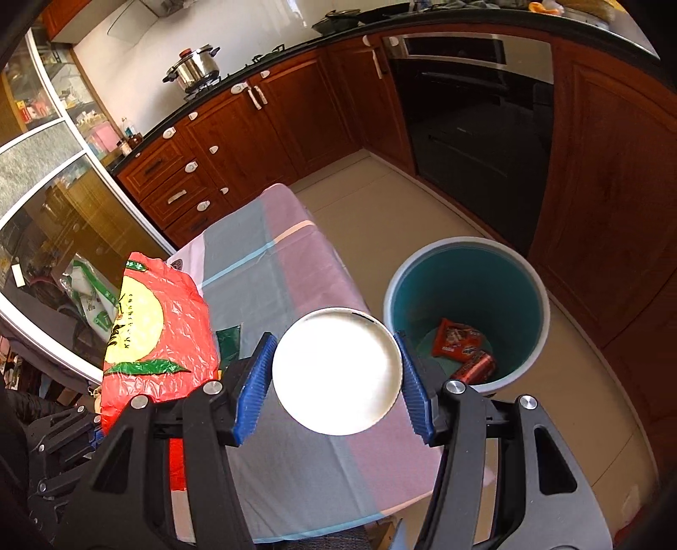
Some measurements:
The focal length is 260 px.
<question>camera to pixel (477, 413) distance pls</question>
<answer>60 millimetres</answer>
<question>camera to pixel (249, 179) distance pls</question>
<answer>1268 millimetres</answer>
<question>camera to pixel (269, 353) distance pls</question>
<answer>103 millimetres</answer>
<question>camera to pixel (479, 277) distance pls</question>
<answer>386 millimetres</answer>
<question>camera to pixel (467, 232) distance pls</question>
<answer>894 millimetres</answer>
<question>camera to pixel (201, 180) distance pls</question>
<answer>1150 millimetres</answer>
